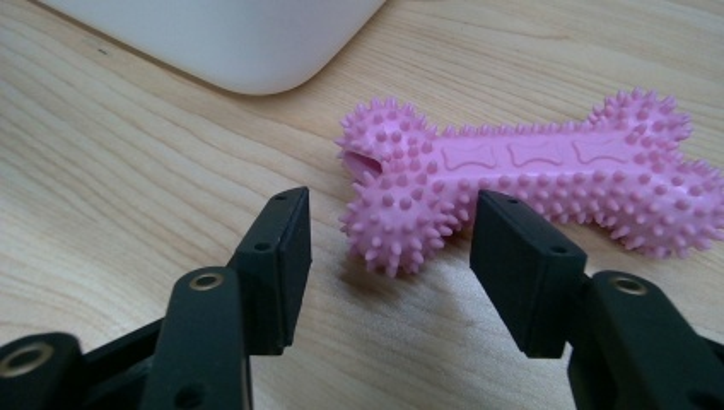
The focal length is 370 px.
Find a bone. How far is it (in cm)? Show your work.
Location: (519, 181)
Edges: (355, 190), (706, 165)
Size in the image = √((706 − 355)² + (190 − 165)²) = 352 px
Physical size ≈ 8.6 cm
Depth = focal length × physical size ÷ size in the image = 370 × 8.6 ÷ 352 = 9.0 cm
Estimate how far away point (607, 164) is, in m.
0.094
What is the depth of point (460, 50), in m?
0.173
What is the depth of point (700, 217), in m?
0.091
